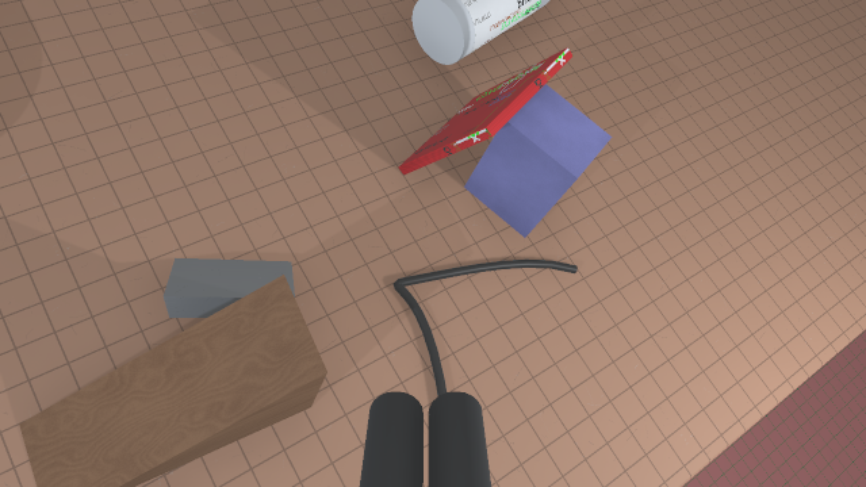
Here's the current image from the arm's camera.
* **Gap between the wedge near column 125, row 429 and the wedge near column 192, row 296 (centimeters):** 0.5
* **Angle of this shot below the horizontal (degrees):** 60
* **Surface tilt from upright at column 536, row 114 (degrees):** 90
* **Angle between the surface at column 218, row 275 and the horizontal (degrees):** 42
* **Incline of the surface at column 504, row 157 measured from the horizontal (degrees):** 90
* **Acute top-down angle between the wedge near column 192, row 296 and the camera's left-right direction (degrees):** 5
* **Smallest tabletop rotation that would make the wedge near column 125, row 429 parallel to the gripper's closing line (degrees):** 28
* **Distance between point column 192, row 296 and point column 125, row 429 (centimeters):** 8.4
